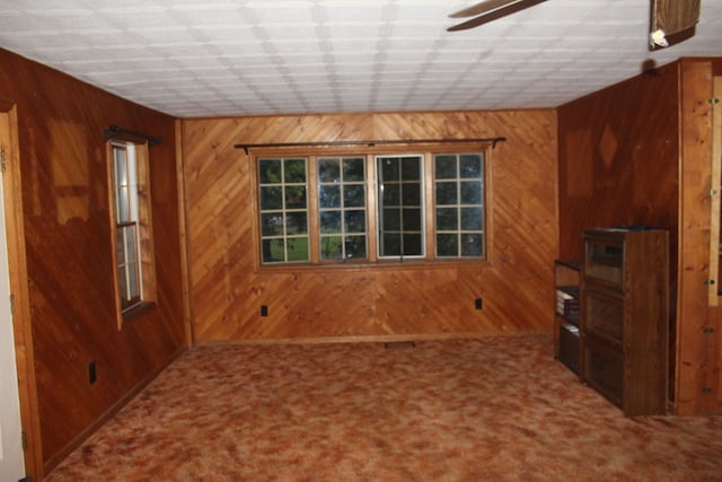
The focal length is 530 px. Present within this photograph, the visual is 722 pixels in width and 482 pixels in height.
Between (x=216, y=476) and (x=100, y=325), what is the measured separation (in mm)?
1610

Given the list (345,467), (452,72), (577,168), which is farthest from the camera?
(577,168)

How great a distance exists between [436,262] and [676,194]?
2.69 metres

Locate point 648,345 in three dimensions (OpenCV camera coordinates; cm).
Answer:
(206, 75, 379)

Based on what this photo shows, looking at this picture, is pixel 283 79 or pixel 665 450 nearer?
pixel 665 450

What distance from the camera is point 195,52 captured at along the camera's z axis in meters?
3.29

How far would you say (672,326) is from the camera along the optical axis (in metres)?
3.79

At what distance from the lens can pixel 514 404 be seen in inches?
160

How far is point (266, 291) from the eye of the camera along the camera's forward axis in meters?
5.93

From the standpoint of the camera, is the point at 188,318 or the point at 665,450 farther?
the point at 188,318

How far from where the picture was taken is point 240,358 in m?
5.46

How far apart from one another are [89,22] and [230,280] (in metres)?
3.61

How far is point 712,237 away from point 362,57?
272 cm

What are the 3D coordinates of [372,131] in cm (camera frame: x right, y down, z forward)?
(13, -120, 582)

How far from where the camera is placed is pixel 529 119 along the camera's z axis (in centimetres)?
586

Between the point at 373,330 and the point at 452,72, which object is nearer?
the point at 452,72

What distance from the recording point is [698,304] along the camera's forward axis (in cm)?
373

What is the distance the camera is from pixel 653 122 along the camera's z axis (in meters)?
3.98

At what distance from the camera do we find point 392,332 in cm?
598

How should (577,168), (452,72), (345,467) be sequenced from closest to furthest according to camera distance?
1. (345,467)
2. (452,72)
3. (577,168)

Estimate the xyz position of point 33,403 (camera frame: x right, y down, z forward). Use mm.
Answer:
(-1942, 963, 3135)

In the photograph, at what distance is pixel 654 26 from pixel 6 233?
10.8ft

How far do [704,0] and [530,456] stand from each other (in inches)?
105
